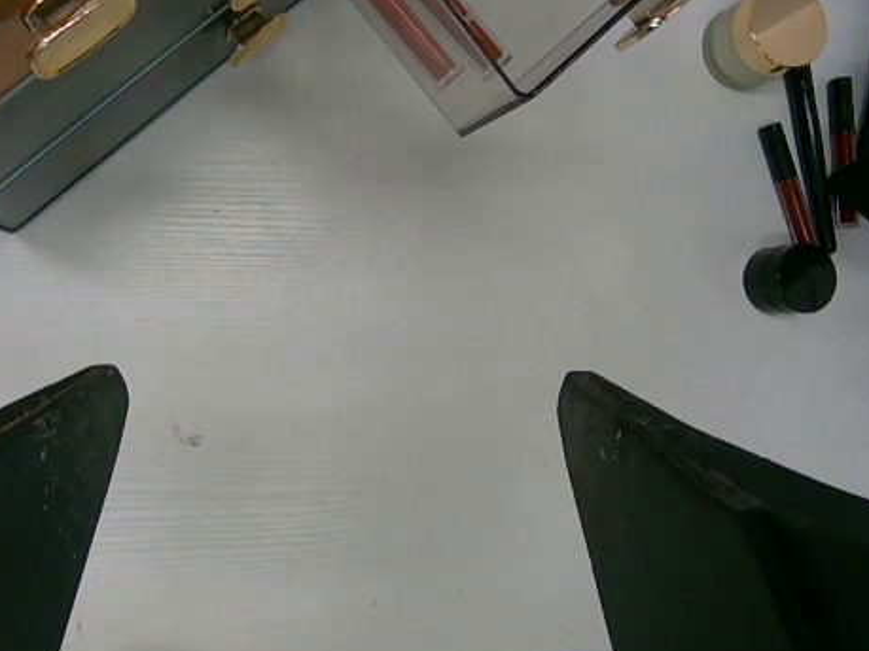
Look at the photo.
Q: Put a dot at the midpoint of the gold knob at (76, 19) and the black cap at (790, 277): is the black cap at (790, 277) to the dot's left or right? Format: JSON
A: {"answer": "right"}
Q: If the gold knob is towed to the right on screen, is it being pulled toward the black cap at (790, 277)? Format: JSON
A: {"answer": "yes"}
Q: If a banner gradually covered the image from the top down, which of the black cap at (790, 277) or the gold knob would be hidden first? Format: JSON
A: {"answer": "the gold knob"}
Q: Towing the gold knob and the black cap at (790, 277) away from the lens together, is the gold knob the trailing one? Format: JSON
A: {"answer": "yes"}
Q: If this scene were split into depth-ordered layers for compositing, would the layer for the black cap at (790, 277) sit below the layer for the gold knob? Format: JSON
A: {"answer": "yes"}
